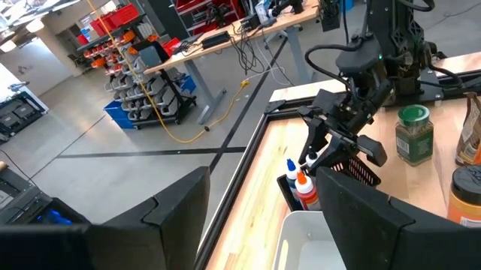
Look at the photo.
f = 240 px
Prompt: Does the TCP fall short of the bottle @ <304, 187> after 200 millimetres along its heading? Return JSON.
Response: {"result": true}

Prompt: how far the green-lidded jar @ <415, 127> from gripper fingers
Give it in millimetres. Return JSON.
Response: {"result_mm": 402}

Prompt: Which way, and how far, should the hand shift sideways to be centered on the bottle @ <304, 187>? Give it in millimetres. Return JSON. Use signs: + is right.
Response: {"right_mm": 90}

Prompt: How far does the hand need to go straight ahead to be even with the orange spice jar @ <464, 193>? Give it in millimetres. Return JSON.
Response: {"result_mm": 147}

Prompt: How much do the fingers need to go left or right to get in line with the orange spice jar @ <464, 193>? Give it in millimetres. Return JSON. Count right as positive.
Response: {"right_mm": 250}

